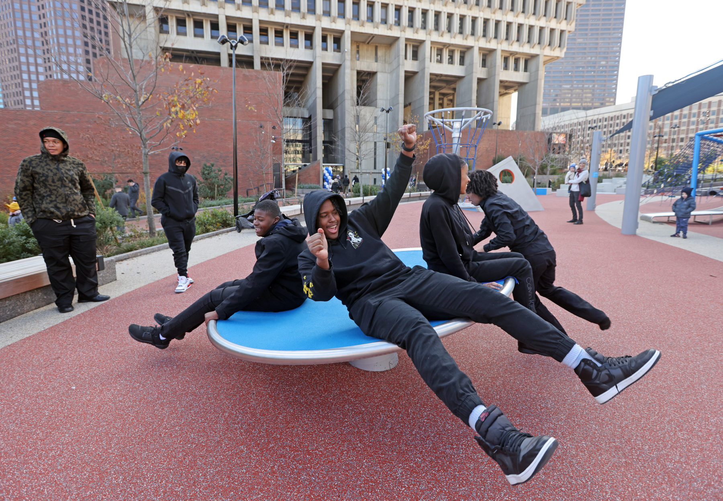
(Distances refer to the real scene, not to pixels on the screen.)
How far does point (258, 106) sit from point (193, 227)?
2621cm

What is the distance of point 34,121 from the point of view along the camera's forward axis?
2430 cm

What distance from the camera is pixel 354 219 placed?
112 inches

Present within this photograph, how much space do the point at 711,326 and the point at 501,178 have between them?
534 inches

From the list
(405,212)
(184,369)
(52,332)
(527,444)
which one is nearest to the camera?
(527,444)

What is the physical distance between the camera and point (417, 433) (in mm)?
2330

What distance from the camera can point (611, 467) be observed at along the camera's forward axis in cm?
201

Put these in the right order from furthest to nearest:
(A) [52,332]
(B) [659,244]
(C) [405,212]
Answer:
1. (C) [405,212]
2. (B) [659,244]
3. (A) [52,332]

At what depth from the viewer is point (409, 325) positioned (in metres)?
2.18

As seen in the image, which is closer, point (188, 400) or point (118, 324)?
point (188, 400)

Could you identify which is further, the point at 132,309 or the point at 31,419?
the point at 132,309

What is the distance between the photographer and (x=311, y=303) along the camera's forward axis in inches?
134

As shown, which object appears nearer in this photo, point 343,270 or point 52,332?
point 343,270

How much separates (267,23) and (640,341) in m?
45.9

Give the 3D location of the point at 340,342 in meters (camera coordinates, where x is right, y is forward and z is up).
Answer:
(-0.13, 2.37, -0.56)

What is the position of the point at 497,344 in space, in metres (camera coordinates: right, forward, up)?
(1.24, 3.56, -0.86)

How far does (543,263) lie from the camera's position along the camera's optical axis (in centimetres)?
331

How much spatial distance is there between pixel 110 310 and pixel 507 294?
175 inches

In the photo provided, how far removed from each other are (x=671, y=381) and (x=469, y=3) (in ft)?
175

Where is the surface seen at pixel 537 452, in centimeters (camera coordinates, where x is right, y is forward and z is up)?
(74, 165, -86)

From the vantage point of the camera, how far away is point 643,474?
1.95 meters

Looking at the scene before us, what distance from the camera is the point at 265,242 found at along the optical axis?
2.93 meters

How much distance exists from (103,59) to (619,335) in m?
30.7
